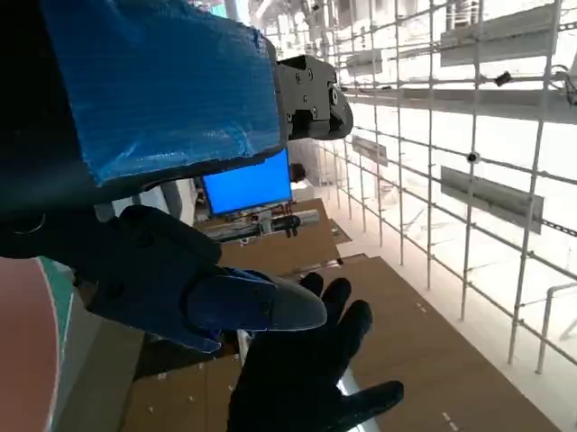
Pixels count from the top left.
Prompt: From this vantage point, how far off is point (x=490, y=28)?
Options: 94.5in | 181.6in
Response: 94.5in

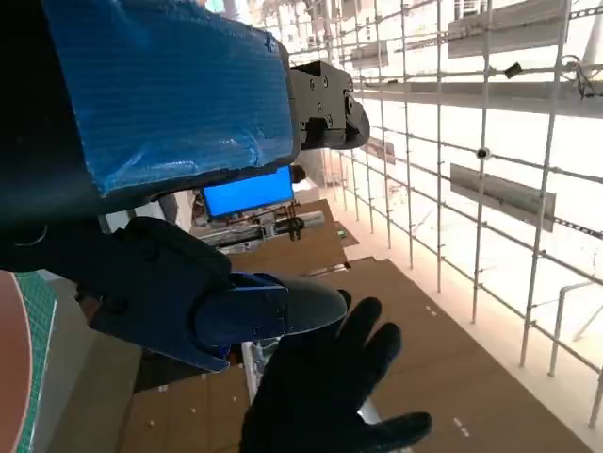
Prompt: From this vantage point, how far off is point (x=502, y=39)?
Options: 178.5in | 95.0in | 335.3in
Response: 95.0in

